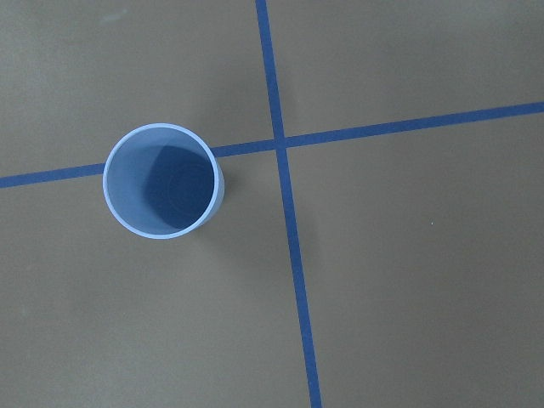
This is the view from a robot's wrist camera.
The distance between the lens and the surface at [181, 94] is 0.371 m.
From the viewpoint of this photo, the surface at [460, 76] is 0.368 m away.
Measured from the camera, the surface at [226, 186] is 0.371 m away.
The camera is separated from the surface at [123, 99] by 0.372 m.
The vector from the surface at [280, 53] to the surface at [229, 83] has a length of 0.056 m.
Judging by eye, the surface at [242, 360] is 0.368 m from the camera.
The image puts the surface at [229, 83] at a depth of 0.371 m.
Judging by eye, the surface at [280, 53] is 0.370 m from the camera.
